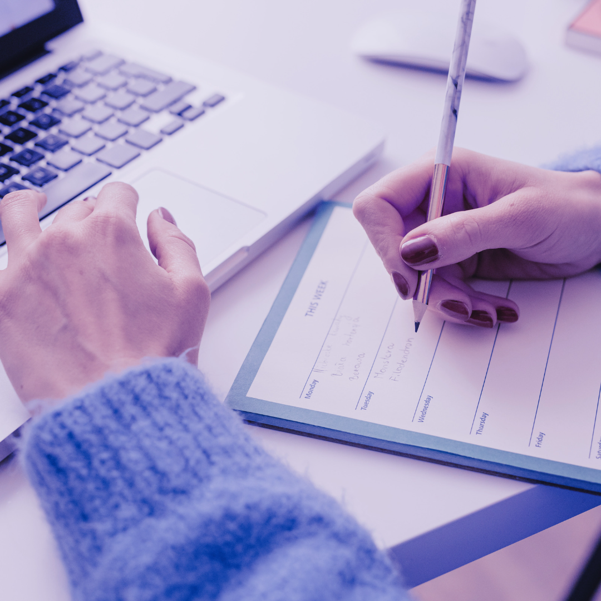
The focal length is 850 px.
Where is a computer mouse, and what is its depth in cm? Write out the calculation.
Pixel: (437, 42)
Opposite edges: (359, 30), (527, 58)
Span in pixels = √((527 − 359)² + (58 − 30)²) = 170 px
Actual span ≈ 11.4 cm
Depth = focal length × actual span / span in pixels = 850 × 11.4 / 170 = 57.0 cm
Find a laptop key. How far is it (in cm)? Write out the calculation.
Pixel: (74, 185)
Opposite edges: (40, 216), (105, 165)
Span in pixels = √((105 − 40)² + (216 − 165)²) = 83 px
Actual span ≈ 4.5 cm
Depth = focal length × actual span / span in pixels = 850 × 4.5 / 83 = 46.1 cm
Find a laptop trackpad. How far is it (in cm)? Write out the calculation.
Pixel: (195, 212)
Opposite edges: (132, 185), (244, 234)
Span in pixels = √((244 − 132)² + (234 − 185)²) = 122 px
Actual span ≈ 6.7 cm
Depth = focal length × actual span / span in pixels = 850 × 6.7 / 122 = 46.7 cm
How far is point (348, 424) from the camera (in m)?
0.378
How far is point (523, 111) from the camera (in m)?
0.538
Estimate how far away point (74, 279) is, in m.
0.390
